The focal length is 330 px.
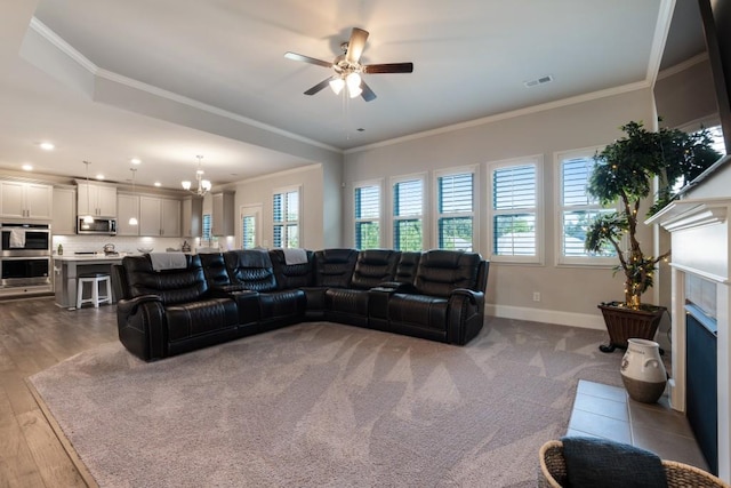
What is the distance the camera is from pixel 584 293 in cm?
435

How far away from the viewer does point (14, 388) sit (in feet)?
8.72

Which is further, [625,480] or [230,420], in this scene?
[230,420]

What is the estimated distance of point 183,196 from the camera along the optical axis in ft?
32.8

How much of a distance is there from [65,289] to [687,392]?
821 centimetres

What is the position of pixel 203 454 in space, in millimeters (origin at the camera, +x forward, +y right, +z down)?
(1799, -879, 1143)

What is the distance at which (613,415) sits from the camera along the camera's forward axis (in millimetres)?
2035

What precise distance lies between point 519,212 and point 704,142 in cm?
325

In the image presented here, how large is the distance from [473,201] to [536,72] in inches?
77.7

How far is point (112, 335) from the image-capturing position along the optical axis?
416cm

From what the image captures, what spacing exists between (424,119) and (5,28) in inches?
180

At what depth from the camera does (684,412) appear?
2.01 metres

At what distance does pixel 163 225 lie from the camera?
9.64 metres

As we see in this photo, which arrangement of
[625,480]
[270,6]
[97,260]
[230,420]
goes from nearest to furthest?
[625,480], [230,420], [270,6], [97,260]

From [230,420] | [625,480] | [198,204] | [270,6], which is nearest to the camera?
[625,480]

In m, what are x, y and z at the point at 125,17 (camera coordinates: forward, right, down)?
(2.81, -2.04, -1.92)

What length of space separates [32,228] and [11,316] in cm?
295

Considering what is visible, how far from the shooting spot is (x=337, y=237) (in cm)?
688

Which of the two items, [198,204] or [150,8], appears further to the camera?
[198,204]

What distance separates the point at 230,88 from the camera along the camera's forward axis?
4.14 metres

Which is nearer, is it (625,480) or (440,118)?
(625,480)

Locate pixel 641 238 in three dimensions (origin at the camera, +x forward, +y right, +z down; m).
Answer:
(4.02, 3.36, -0.07)

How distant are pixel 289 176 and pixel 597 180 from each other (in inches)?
226
